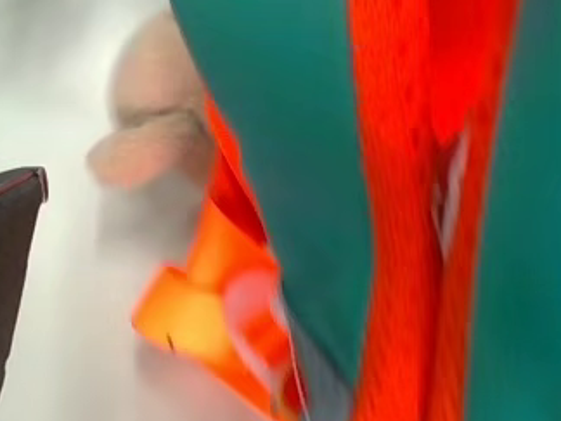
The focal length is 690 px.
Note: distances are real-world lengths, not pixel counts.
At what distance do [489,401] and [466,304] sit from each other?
0.01 metres

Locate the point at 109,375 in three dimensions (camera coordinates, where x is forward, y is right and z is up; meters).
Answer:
(0.243, -0.060, -0.057)

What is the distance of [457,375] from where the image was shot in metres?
0.07

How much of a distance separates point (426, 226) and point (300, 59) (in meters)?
0.02

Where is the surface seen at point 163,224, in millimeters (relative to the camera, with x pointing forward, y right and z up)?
(263, -45, -5)

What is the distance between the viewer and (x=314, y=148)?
0.232ft

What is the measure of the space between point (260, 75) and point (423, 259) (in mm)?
25

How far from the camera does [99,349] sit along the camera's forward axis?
0.814 feet

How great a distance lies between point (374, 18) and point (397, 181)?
0.054 ft

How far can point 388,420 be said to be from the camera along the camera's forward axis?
3.23 inches

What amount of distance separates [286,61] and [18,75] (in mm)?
298

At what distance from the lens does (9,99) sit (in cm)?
32.0

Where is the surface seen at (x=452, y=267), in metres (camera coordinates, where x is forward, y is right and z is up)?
(0.070, 0.017, -0.006)

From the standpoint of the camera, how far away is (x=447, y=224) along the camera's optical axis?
0.07 meters

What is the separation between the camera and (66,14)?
34.8 cm

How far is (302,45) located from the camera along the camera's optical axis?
65 millimetres

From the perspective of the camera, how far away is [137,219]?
266 millimetres
